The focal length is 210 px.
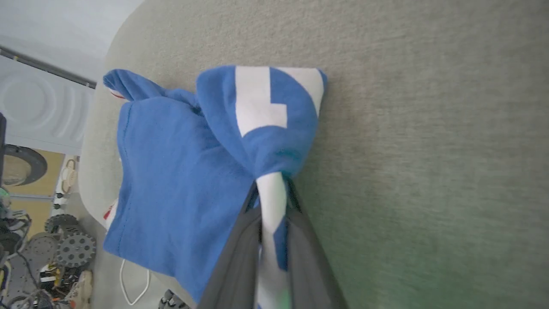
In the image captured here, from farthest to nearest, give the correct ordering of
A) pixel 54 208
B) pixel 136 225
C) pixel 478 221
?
pixel 54 208 → pixel 136 225 → pixel 478 221

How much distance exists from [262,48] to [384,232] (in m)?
0.144

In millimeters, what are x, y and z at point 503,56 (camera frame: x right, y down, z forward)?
(93, -40, 79)

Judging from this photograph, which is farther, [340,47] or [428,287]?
[340,47]

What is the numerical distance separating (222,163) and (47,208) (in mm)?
1918

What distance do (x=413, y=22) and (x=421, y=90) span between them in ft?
0.119

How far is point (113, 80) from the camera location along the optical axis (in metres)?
0.213

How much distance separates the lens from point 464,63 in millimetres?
86

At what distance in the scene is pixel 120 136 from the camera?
8.24 inches

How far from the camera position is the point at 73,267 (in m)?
1.098

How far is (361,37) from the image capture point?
11.5cm

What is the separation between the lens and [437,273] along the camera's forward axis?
0.084 m

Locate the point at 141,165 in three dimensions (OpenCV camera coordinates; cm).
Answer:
(-11.5, 1.0, 18.3)

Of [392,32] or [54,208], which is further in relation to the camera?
[54,208]

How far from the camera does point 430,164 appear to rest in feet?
0.292

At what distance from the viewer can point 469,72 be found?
85 millimetres

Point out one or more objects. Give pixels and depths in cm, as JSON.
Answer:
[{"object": "bunched shirt", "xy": [171, 171], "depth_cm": 15.5}]

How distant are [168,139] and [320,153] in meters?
0.116
